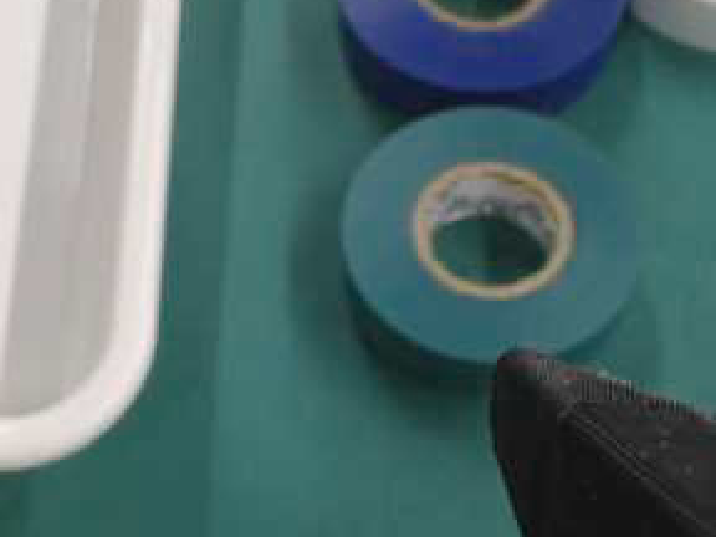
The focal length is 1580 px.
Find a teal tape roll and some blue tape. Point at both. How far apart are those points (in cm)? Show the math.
Teal tape roll: at (493, 165), depth ~ 38.7 cm
Blue tape: at (413, 55), depth ~ 40.3 cm
Difference across the image ~ 3.4 cm
Depth difference = 40.3 - 38.7 = 1.6 cm
Total distance = sqrt(difference across the image**2 + depth difference**2) = sqrt(3.4**2 + 1.6**2) = 3.8 cm
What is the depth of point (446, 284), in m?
0.37
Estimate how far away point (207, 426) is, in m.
0.38
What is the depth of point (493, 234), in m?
0.40
